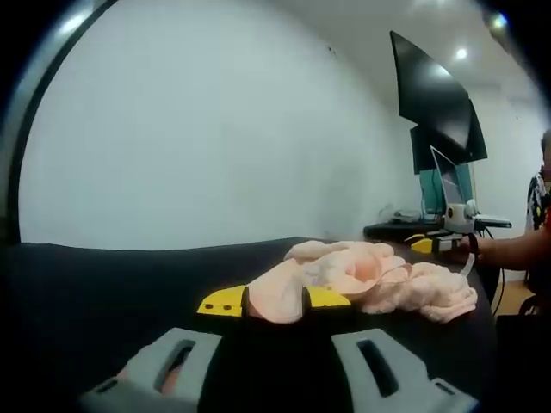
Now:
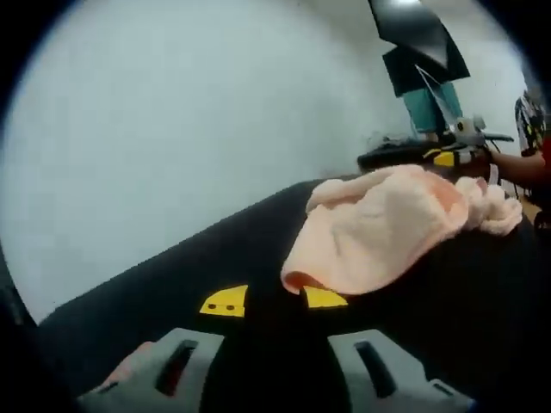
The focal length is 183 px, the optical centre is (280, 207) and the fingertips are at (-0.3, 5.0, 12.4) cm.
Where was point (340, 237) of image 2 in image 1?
[290, 284]
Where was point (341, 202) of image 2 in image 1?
[307, 260]
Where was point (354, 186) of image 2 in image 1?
[318, 249]
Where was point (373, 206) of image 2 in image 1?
[318, 266]
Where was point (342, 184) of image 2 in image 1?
[315, 246]
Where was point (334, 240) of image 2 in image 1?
[285, 287]
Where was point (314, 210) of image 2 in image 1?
[286, 261]
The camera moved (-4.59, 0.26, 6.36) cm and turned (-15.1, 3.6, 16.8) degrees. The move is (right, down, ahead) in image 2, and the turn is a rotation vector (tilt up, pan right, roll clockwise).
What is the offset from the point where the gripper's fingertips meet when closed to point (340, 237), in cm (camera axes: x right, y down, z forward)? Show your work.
Match in image 1: (290, 284)
Lens distortion: small
Corrected for the turn = (290, 284) rotated by (15.1, -3.6, -16.8) degrees = (292, 228)
Disparity in x = 292 - 340 = -48 px
Pixels from centre = 292 - 280 = 12 px
Depth = (focal length * move right - pixels from centre * move ahead) / disparity = (183 * (-4.59) - 12 * 6.36) / (-48) = (-839.97 - 76.32) / (-48) = -916.29 / (-48) = 19.1 cm
Right of the camera: about 6.6 cm
Down from the camera: about 3.3 cm
Offset = (right, down, depth) - fingertips = (6.6, 3.3, 19.1) - (-0.3, 5.0, 12.4) = (6.9, -1.7, 6.7) cm
Is that point where the fingertips would close? no
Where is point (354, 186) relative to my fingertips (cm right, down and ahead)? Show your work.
Match in image 1: (318, 249)
Lens distortion: small
Corrected for the turn = (318, 249) rotated by (15.1, -3.6, -16.8) degrees = (309, 190)
Disparity in x = 309 - 354 = -45 px
Pixels from centre = 309 - 280 = 29 px
Depth = (focal length * move right - pixels from centre * move ahead) / disparity = (183 * (-4.59) - 29 * 6.36) / (-45) = (-839.97 - 184.44) / (-45) = -1024.41 / (-45) = 22.8 cm
Right of the camera: about 9.8 cm
Down from the camera: about -2.9 cm
Offset = (right, down, depth) - fingertips = (9.8, -2.9, 22.8) - (-0.3, 5.0, 12.4) = (10.1, -7.9, 10.4) cm
Is that point where the fingertips would close? no
